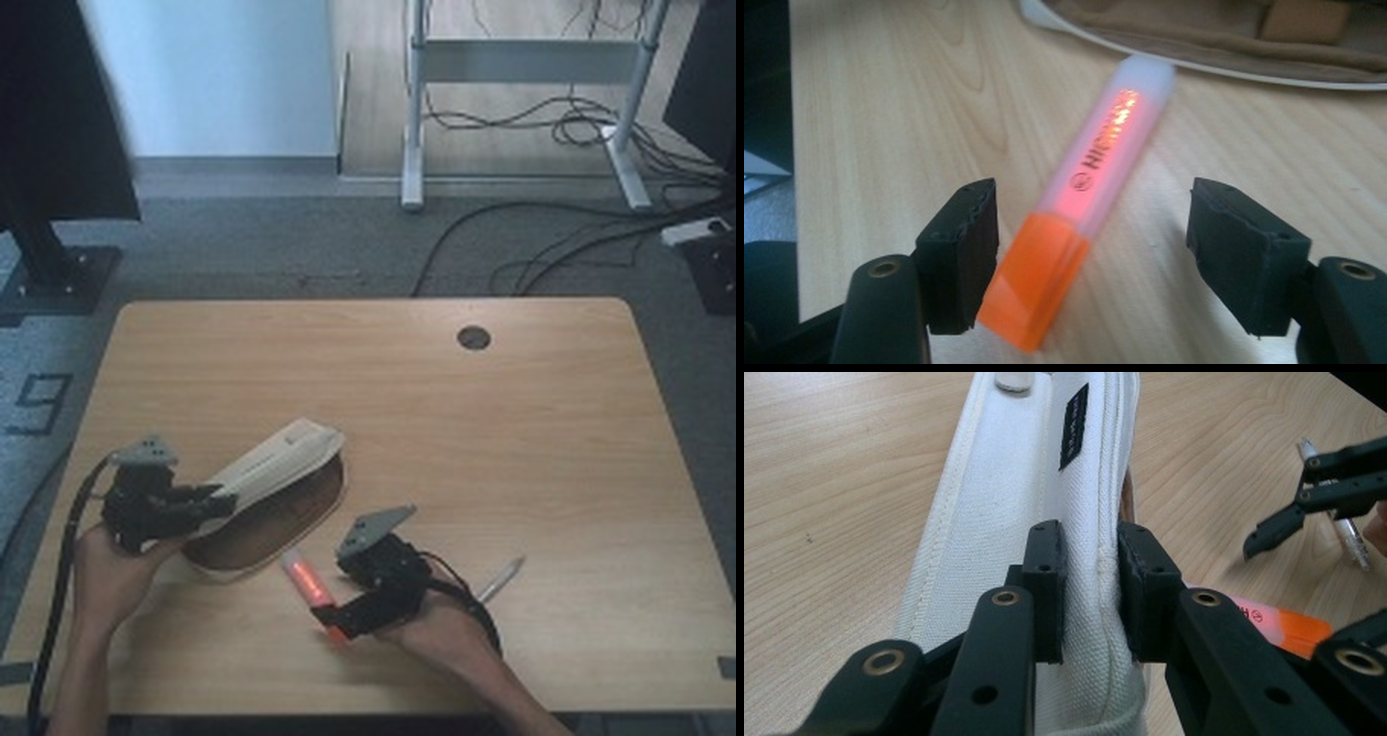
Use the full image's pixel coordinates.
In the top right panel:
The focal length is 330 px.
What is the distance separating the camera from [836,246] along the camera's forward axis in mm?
139

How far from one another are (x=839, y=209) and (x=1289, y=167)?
187 mm

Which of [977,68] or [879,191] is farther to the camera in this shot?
[977,68]

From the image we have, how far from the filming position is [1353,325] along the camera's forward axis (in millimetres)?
49

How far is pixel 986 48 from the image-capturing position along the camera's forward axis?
0.579ft

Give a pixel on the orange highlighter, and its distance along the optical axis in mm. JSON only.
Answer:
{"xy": [1078, 205], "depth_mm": 114}

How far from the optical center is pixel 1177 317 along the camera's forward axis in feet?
0.347

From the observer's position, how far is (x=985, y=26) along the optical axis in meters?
0.184

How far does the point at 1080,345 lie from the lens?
0.351ft

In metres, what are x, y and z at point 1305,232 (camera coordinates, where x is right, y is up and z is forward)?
(0.081, -0.017, 0.110)

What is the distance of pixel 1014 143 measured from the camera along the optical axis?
0.480 feet

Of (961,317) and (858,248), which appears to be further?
(858,248)

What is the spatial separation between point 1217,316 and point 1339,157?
7.4cm

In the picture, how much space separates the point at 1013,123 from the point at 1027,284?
0.251 feet

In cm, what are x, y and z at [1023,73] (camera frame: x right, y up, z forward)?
(-2.0, 5.4, 16.3)

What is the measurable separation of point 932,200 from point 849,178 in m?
0.048

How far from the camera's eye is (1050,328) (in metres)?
0.111

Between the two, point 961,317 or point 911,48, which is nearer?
point 961,317
